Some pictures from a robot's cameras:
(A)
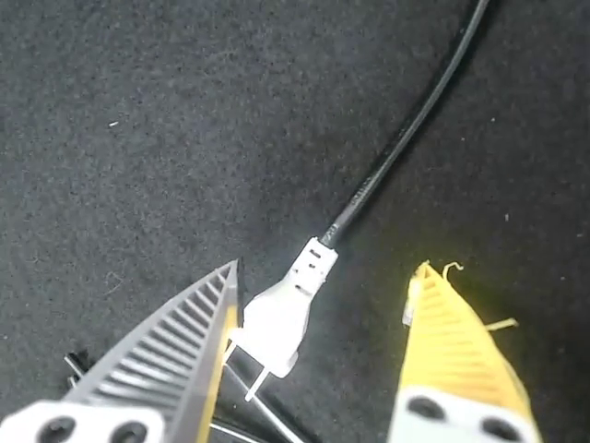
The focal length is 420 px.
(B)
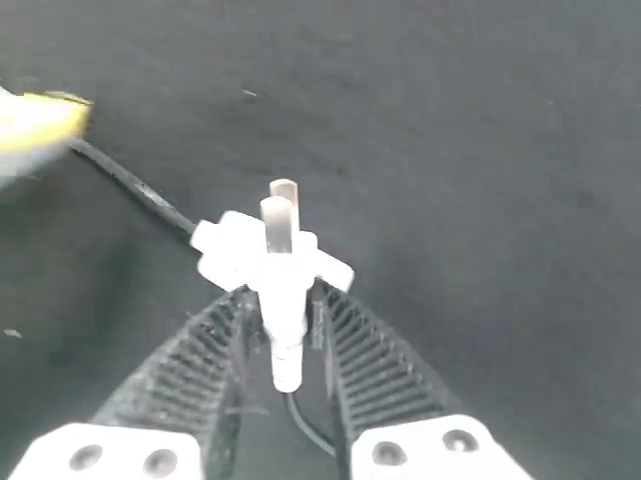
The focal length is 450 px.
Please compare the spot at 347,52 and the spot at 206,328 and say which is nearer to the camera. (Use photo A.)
The spot at 206,328
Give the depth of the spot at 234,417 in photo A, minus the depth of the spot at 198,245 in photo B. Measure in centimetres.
-2.5 cm
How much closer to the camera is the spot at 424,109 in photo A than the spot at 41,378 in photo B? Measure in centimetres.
4.9 cm
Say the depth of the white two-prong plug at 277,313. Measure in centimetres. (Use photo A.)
13.0 cm
